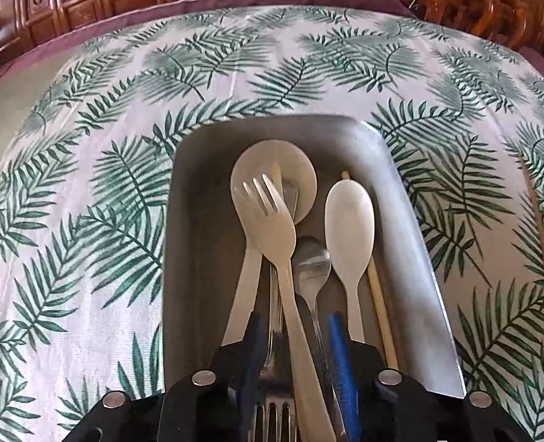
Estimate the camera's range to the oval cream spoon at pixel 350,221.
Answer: 18 cm.
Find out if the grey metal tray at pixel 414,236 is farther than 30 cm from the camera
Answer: No.
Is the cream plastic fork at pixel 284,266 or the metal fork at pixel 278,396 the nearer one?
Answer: The metal fork.
